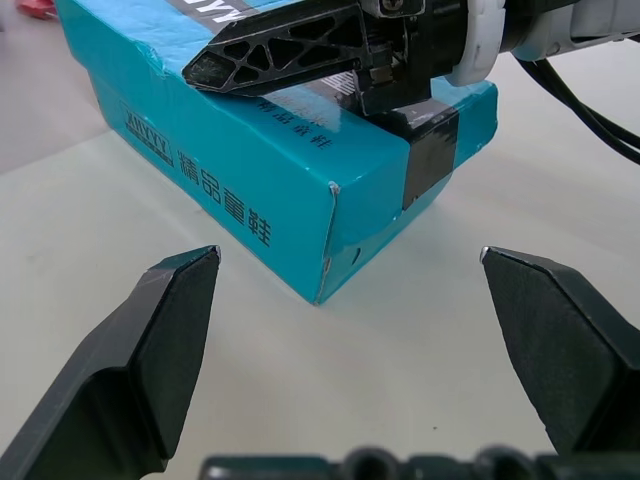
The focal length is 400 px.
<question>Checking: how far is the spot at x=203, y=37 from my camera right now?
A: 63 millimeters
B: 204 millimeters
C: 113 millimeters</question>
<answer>B</answer>
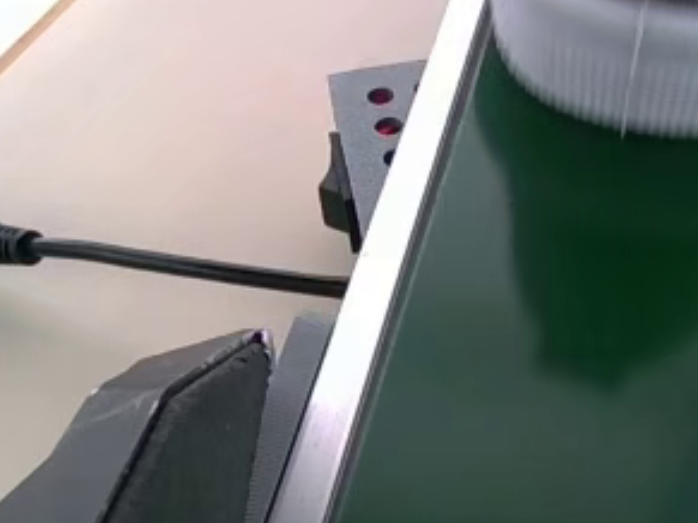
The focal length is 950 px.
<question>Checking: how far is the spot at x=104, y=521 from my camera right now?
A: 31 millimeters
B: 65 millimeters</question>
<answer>B</answer>
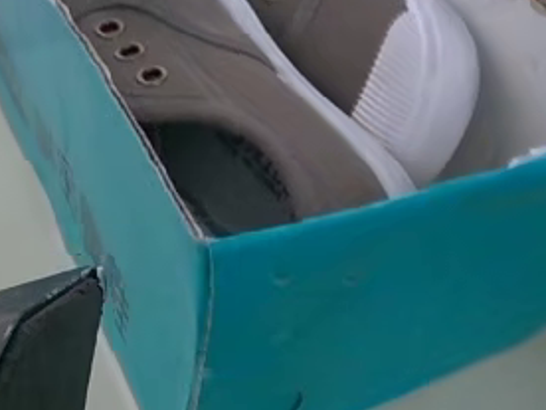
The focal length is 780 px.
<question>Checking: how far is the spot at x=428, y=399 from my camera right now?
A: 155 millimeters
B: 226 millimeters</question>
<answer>B</answer>
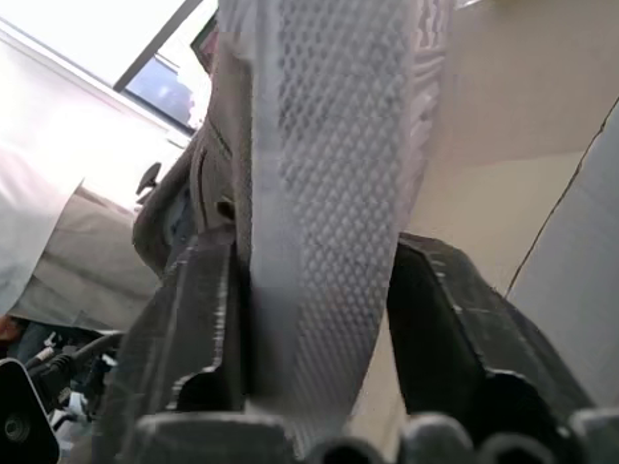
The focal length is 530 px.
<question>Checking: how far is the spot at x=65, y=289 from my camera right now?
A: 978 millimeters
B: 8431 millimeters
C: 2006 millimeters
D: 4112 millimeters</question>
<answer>A</answer>
